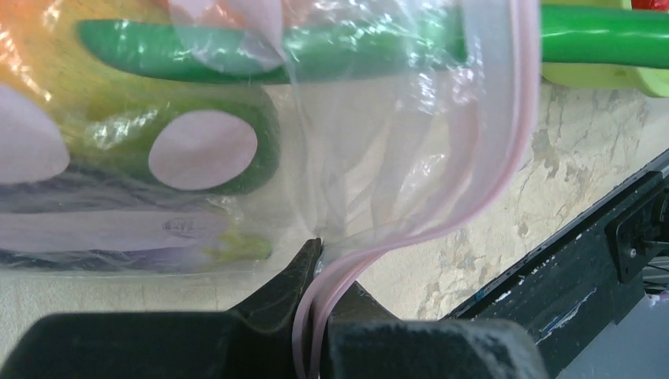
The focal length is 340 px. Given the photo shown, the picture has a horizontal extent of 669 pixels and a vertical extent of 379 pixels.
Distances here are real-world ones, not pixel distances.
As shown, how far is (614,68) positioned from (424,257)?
17.1cm

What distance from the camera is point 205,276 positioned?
0.17 m

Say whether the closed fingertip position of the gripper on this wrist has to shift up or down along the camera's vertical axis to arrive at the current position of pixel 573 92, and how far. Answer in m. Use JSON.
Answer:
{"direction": "up", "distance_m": 0.114}

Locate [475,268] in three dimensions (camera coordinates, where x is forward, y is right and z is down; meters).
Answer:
(0.266, 0.107, 0.060)

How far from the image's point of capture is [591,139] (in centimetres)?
32.7

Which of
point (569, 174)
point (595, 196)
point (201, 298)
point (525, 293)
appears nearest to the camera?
point (201, 298)

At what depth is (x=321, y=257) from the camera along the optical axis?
4.70 inches

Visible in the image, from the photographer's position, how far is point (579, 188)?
1.063 ft

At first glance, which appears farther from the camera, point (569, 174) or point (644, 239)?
point (644, 239)

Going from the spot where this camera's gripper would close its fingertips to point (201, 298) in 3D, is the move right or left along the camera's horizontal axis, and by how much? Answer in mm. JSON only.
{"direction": "left", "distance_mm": 63}

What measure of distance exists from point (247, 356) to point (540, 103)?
1.052ft

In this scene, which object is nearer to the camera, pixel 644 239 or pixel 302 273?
pixel 302 273

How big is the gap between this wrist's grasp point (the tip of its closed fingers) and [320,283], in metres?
0.06

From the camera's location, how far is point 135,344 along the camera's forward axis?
0.03 meters

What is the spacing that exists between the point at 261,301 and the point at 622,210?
1.373ft

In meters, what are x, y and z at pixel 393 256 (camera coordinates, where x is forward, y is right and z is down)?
(0.227, 0.036, 0.044)

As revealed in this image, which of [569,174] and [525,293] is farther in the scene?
[569,174]

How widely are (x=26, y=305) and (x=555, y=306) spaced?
0.38m

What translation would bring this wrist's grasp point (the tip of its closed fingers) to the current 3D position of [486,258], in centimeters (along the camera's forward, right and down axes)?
(12.2, 12.5, 2.9)

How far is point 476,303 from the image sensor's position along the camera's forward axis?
0.27m

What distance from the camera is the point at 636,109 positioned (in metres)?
0.36

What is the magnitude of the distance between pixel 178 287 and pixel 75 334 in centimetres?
15.0

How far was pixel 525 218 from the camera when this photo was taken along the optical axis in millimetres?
290

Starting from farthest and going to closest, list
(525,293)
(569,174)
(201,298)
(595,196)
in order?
(595,196) → (569,174) → (525,293) → (201,298)

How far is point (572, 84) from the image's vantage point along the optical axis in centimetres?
26.1

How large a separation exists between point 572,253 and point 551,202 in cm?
6.0

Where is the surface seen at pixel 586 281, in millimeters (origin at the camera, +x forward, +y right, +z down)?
(332, 245, 89)
